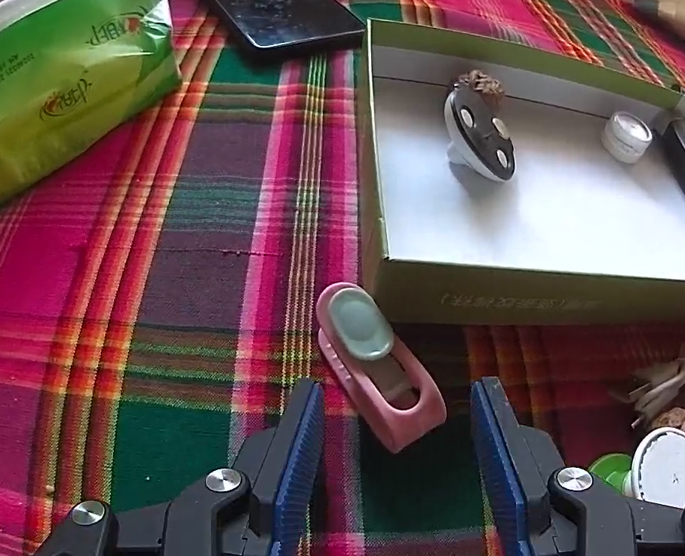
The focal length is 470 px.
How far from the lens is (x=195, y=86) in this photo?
216 millimetres

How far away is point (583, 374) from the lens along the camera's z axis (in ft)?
0.490

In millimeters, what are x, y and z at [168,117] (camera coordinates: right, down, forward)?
(-85, -76, 202)

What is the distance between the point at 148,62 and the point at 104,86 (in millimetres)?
22

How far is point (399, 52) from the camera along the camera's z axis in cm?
21.4

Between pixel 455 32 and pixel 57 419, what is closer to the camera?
pixel 57 419

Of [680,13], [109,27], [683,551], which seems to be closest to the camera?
[683,551]

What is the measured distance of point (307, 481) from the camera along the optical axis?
94 millimetres

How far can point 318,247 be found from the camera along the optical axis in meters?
0.169

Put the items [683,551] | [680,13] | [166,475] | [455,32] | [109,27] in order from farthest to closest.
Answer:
1. [680,13]
2. [455,32]
3. [109,27]
4. [166,475]
5. [683,551]

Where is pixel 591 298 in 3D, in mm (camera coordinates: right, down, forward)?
(83, 7, 139)

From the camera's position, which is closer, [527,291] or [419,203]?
[527,291]

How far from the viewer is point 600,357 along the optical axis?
0.503 feet

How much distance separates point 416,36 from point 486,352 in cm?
15.6

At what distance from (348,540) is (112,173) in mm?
168

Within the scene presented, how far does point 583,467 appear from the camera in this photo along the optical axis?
131mm

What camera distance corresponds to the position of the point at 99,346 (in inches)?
5.53

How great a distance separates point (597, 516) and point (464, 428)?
0.243 ft

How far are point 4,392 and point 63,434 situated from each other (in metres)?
0.030

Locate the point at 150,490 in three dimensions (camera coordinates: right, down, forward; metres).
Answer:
(-0.058, 0.062, 0.119)

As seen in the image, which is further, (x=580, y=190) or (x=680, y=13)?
(x=680, y=13)

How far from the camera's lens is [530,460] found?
3.22 inches

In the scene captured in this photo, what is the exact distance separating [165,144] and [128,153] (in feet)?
0.058
